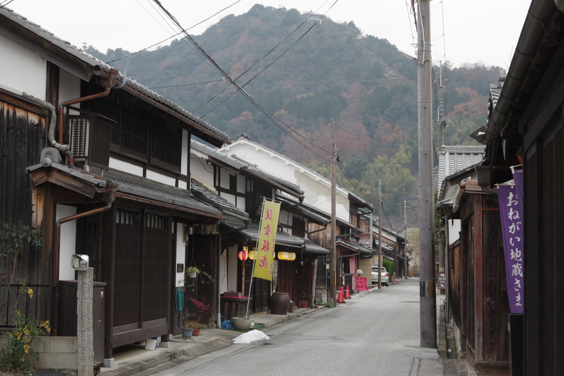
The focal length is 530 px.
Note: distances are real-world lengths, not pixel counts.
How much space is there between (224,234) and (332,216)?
13.2m

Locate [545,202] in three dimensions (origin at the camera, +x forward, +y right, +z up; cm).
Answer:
(510, 253, -14)

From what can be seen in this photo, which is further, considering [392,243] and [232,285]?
[392,243]

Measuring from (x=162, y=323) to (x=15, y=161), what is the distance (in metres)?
5.54

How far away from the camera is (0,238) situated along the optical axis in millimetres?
8648

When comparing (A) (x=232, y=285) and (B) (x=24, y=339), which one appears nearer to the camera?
(B) (x=24, y=339)

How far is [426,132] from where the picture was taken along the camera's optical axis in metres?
16.1

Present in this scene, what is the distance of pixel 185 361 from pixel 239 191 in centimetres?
963

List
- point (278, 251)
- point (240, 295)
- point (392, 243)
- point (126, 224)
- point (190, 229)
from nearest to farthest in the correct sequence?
point (126, 224) → point (190, 229) → point (240, 295) → point (278, 251) → point (392, 243)

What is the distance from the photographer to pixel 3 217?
8.74m

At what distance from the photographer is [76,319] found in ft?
31.0

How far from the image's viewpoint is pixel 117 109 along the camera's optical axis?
1177cm

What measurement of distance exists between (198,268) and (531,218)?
12.7 metres

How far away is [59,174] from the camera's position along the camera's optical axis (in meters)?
9.28

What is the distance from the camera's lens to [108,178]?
1056cm

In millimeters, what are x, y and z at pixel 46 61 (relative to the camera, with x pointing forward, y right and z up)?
(9656, -4282, 2304)

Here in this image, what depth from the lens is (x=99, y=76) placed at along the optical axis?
986 cm

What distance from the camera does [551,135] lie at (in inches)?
188

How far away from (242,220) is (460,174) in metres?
8.26

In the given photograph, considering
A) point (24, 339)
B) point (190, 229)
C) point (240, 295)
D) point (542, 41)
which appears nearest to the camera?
point (542, 41)

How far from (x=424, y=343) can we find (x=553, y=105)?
1196 centimetres

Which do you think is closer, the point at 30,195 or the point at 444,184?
the point at 30,195

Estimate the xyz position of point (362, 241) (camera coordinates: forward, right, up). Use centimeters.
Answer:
(5700, 860, -573)
